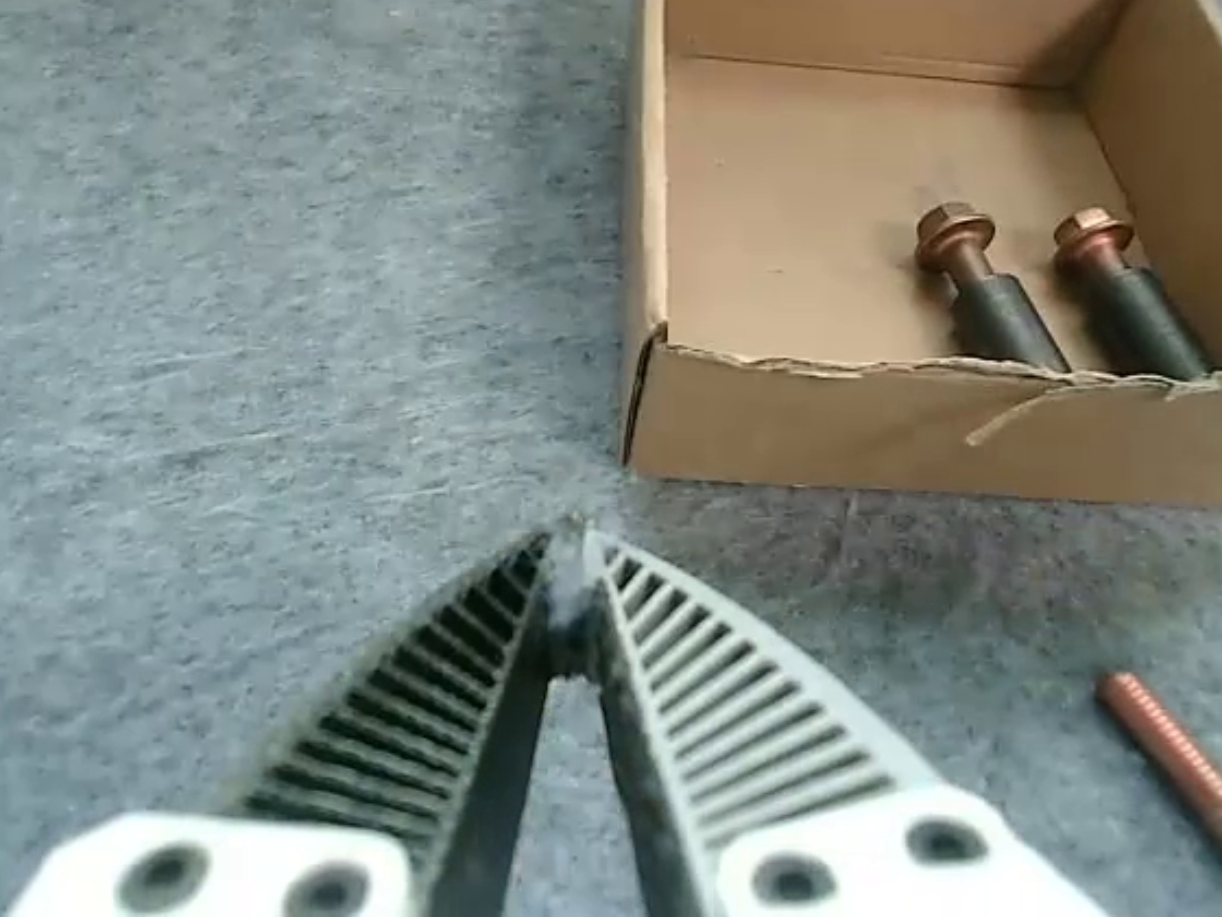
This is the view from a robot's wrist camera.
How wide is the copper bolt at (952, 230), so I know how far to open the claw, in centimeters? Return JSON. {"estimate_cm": 1.8}
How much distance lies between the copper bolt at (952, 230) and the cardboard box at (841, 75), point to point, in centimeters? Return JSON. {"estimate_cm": 8.4}
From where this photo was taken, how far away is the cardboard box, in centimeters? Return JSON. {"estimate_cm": 30.7}
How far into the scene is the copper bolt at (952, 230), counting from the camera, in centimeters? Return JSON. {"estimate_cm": 24.8}
